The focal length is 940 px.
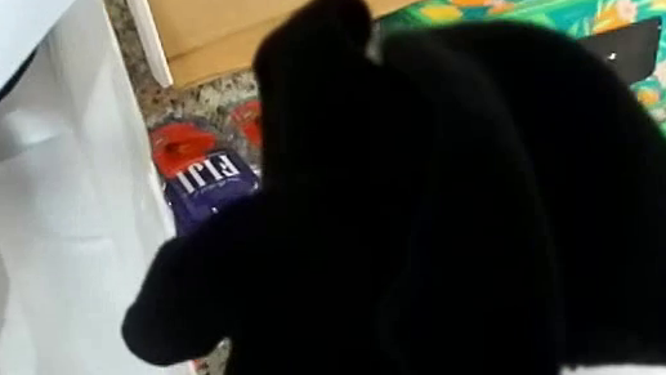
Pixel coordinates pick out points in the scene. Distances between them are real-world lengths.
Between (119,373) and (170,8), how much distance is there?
340mm

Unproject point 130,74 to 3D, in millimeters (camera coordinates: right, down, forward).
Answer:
(-142, -78, 667)

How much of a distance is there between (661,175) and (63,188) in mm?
502

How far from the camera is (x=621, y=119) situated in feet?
0.427

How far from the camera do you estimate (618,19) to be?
0.742 meters

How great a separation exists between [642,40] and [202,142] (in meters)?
0.352

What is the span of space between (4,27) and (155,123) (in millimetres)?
384

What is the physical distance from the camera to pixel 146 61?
26.35 inches

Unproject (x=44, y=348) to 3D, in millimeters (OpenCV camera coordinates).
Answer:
(-135, 75, 429)

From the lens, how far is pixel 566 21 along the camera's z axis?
72.0 cm

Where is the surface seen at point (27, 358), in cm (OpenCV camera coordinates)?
(-14.4, 8.0, 43.2)

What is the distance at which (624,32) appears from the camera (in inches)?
29.54

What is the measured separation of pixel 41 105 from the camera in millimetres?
629

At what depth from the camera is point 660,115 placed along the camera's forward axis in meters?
0.800

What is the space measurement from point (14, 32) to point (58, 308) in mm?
192

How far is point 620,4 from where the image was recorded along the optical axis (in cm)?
73.5

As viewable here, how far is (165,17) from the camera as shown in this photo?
67.1cm

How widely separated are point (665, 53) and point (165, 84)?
1.316 feet
